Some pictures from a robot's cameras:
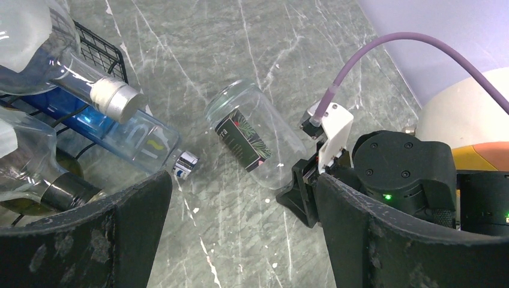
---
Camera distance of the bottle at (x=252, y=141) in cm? 34.3 centimetres
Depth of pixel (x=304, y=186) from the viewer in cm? 31.1 centimetres
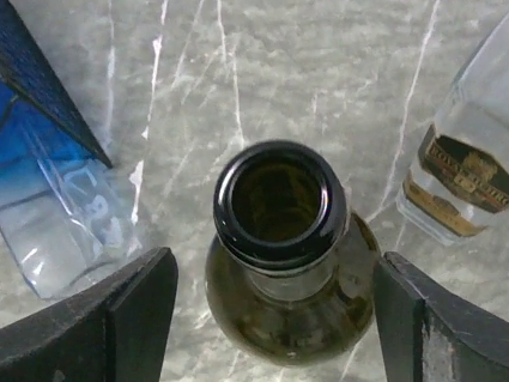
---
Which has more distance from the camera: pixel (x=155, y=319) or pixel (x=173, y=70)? Pixel (x=173, y=70)
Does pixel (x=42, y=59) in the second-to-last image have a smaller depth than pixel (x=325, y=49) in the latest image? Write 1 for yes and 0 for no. 1
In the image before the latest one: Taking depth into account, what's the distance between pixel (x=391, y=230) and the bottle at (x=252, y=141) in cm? 27.8 centimetres
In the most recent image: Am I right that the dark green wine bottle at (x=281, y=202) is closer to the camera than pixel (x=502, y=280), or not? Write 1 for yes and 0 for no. 1
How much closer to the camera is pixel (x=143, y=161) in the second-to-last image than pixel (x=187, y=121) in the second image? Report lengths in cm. 13.6 centimetres
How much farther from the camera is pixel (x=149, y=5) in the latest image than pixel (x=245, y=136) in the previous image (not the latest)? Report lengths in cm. 13.8 centimetres
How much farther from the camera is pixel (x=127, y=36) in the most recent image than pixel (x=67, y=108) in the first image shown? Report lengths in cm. 18.8 centimetres
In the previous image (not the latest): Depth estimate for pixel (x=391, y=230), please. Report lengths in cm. 7.0 centimetres
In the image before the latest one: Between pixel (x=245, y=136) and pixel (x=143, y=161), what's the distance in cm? 12.8 centimetres
